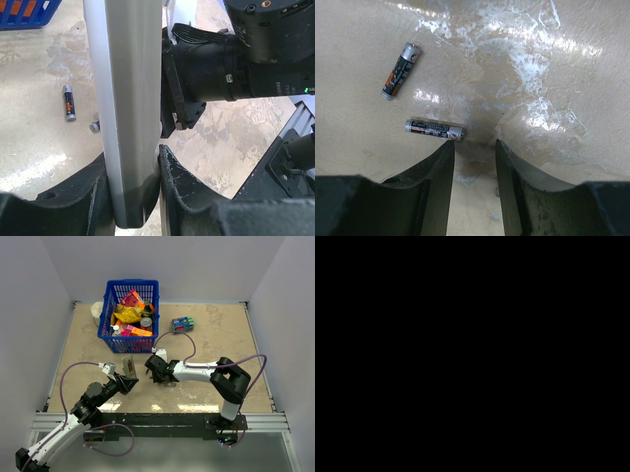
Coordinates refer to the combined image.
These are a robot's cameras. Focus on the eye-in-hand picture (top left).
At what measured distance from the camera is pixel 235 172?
15.46 inches

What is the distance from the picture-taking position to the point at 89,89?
297mm

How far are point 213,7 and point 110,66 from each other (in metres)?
0.712

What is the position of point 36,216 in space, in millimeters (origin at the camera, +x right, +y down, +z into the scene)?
(-22, 18, 42)

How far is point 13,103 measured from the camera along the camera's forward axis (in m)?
0.235

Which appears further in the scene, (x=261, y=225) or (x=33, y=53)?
(x=33, y=53)

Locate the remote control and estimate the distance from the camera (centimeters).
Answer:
(131, 82), 7.2 centimeters

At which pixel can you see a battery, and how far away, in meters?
(69, 102), 0.263 meters

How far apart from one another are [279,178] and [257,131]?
0.331ft

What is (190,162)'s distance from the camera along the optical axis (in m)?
0.341

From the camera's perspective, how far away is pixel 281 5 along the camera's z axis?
0.375 feet

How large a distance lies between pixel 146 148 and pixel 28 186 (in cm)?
17.0

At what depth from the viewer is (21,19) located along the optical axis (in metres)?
0.263

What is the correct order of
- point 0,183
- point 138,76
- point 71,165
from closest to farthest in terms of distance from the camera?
point 138,76 < point 0,183 < point 71,165

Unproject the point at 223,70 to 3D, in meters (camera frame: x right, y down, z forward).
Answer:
(0.055, -0.040, 0.200)

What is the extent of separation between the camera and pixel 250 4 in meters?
0.122

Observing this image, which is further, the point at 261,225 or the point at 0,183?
the point at 0,183

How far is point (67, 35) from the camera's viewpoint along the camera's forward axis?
31.6cm

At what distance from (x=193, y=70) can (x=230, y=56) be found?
0.110 ft
